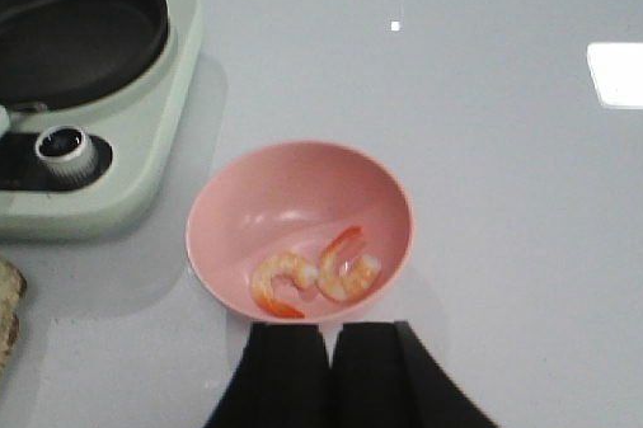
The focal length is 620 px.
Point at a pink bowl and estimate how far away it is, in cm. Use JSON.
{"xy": [287, 197], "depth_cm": 42.3}
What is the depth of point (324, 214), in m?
0.426
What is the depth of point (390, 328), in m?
0.112
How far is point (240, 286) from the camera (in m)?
0.392
